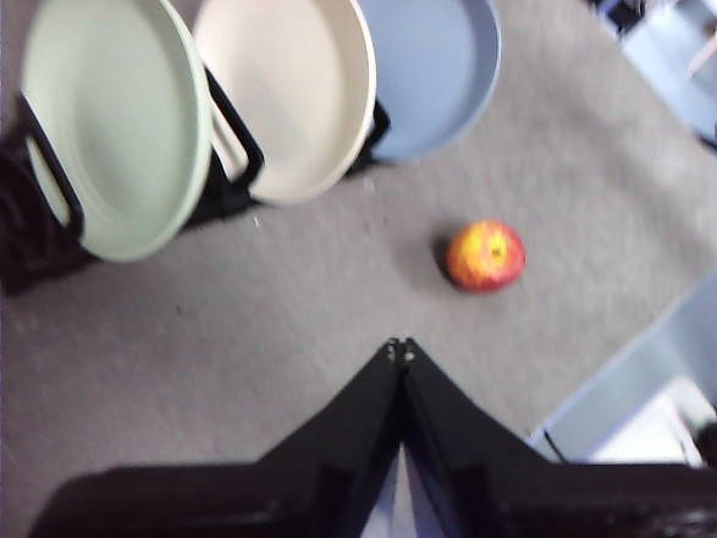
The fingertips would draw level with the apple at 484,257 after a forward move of 363 millimetres.
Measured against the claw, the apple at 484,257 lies right.
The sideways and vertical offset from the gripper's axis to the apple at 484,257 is 78 millimetres right and 119 millimetres down.
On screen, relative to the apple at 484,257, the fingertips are lower.
